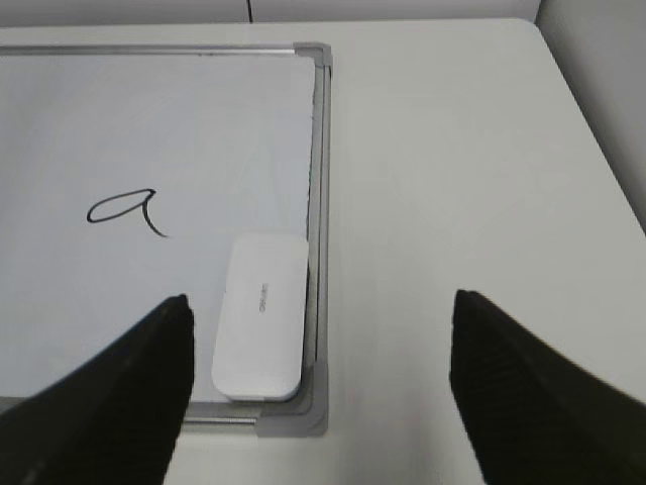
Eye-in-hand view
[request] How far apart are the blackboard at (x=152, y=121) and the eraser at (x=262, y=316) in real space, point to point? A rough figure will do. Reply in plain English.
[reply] Just about 11 inches.
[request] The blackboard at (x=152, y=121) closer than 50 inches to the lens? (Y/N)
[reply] Y
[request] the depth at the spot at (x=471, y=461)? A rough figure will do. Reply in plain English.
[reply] 13 inches or so.
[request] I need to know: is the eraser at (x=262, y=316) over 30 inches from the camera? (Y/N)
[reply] N
